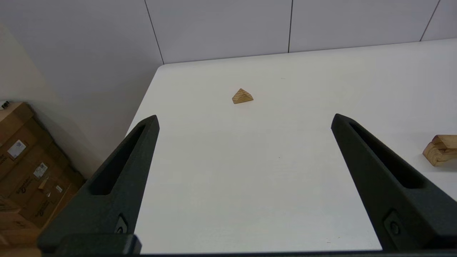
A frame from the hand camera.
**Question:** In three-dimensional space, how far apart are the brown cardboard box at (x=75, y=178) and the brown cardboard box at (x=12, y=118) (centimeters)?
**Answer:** 42.6 centimetres

